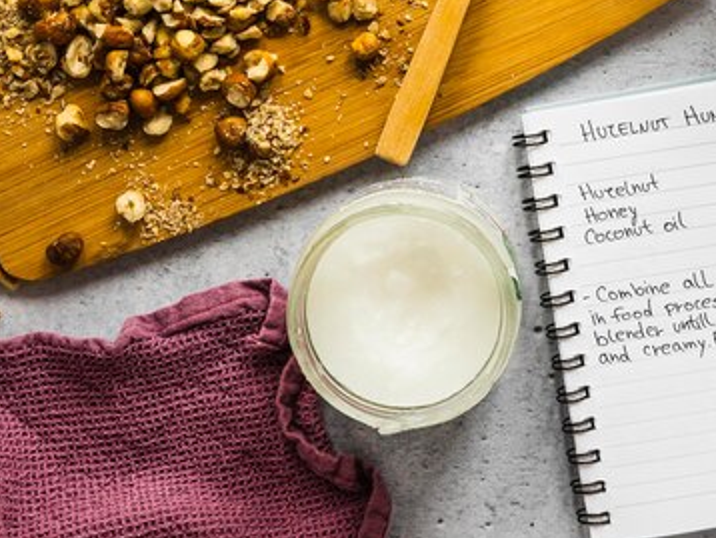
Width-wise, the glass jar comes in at 0.086 m.
